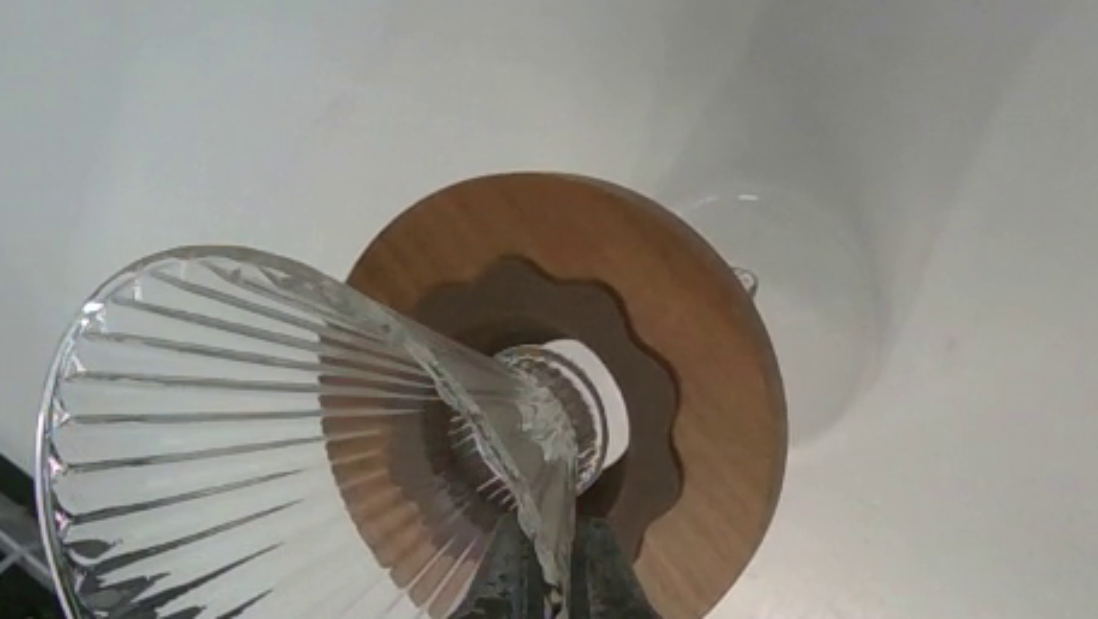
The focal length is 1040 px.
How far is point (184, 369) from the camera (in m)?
0.167
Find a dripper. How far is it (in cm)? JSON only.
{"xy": [699, 304], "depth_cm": 18.5}
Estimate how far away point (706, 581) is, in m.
0.196
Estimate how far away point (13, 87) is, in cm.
44.4
